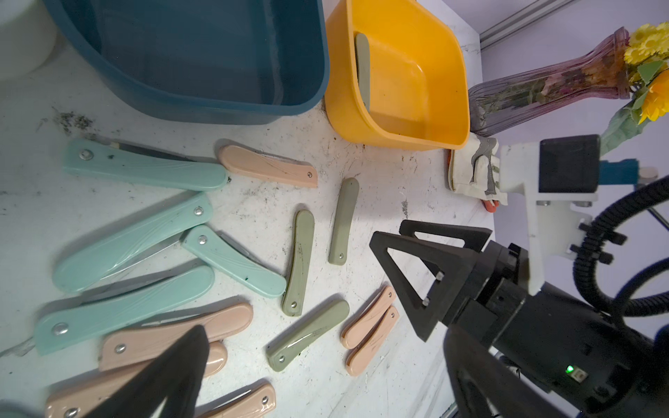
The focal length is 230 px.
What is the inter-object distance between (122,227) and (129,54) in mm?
117

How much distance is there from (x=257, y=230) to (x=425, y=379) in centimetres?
34.7

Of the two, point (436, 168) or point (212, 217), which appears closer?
point (212, 217)

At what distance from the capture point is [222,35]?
0.209m

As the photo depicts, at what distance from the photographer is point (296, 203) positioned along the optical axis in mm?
248

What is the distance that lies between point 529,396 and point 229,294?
0.656 feet

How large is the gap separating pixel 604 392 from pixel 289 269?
0.733 ft

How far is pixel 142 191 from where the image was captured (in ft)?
0.567

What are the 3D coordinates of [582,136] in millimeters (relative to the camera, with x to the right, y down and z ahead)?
(147, -38, 136)

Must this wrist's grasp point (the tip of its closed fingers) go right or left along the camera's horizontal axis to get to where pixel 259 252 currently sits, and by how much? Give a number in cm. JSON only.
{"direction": "left", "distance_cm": 6.5}

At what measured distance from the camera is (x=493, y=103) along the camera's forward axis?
46.4 cm

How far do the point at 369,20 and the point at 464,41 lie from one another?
363 millimetres

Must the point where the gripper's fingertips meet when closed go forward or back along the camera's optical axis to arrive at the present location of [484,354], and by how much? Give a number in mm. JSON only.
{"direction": "back", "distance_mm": 18}

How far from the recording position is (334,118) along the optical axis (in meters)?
0.265

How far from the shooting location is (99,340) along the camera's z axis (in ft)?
0.503

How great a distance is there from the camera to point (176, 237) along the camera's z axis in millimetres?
181

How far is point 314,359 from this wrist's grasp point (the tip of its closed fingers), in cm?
18.6

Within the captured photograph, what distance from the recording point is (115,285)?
159mm

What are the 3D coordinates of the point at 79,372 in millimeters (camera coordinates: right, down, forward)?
(-157, 98, 148)

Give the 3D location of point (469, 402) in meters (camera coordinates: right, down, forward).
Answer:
(0.049, 0.064, 0.081)

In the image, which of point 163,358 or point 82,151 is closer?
point 163,358

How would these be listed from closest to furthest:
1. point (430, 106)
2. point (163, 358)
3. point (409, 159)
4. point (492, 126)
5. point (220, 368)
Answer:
point (163, 358) → point (220, 368) → point (409, 159) → point (430, 106) → point (492, 126)

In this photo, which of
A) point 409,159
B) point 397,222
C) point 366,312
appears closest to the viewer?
point 366,312

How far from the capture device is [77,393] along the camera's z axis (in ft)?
0.469

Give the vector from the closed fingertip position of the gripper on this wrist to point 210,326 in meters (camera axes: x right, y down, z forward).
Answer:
(-0.093, 0.038, 0.090)

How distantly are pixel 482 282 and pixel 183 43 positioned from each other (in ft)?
0.906
